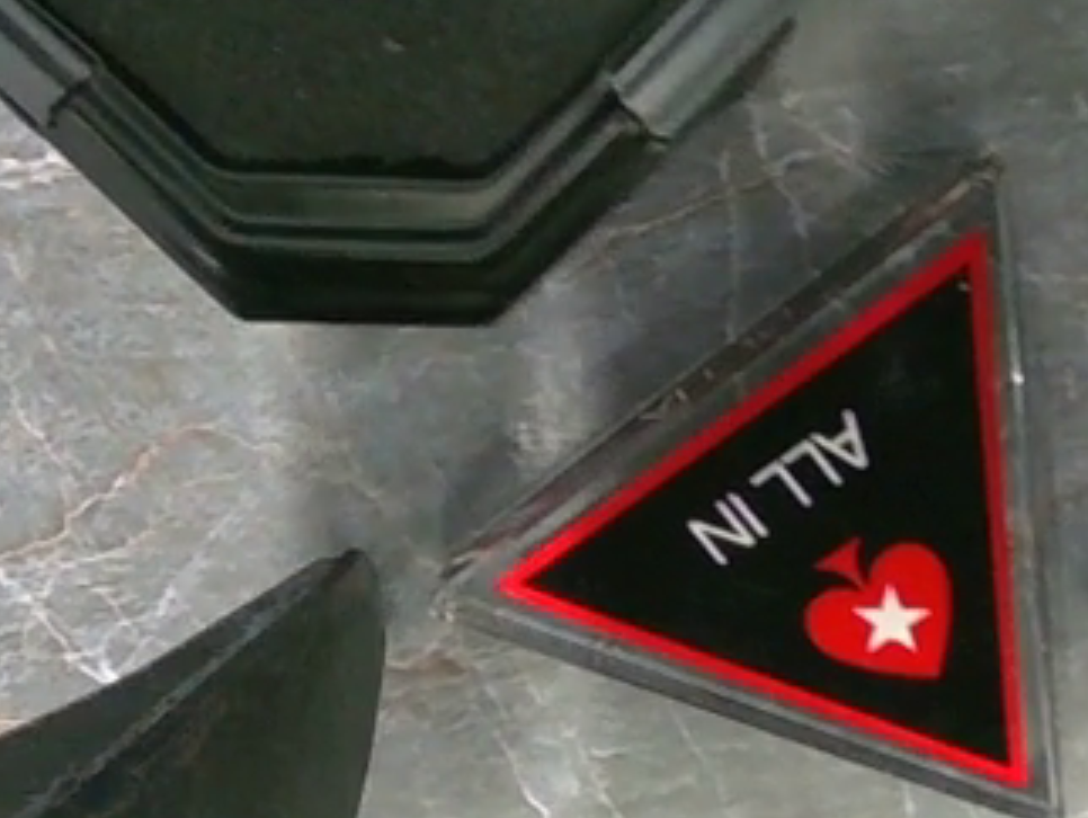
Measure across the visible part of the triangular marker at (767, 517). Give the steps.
Actual size: about 5.5 cm
Opposite edges: (483, 539), (1035, 497)
Apparent size = sqrt((1035 - 483)^2 + (539 - 497)^2) = 554 px
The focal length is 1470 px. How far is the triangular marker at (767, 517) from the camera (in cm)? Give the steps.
Depth = focal length * actual size / apparent size = 1470 * 5.5 / 554 = 14.6 cm
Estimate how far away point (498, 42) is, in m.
0.085
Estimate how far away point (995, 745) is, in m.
0.150
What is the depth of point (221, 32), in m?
0.084
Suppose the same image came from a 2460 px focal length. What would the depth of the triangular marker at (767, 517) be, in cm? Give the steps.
Depth = focal length * actual size / apparent size = 2460 * 5.5 / 554 = 24.4 cm
